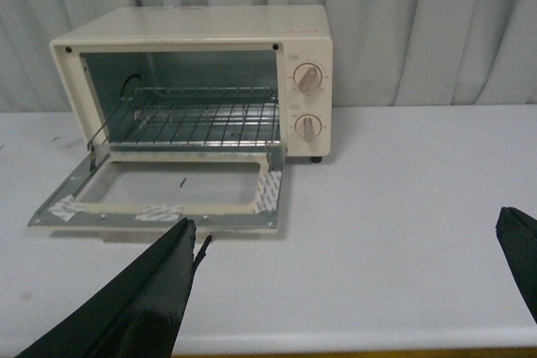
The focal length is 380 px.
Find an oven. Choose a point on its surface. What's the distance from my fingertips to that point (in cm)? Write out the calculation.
Where the fingertips would meet: at (330, 221), depth ≈ 10.0 cm
Oven: at (193, 100), depth ≈ 66.2 cm
Ahead = object depth - fingertip depth = 66.2 - 10.0 = 56.2 cm
Right of the fingertips ≈ -19.9 cm
Down from the fingertips ≈ -8.8 cm
Straight-line distance = √(ahead² + right² + down²) = √(56.2² + (-19.9)² + (-8.8)²) = 60.3 cm
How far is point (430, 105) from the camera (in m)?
0.752
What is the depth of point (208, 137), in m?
0.574
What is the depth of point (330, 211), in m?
0.487
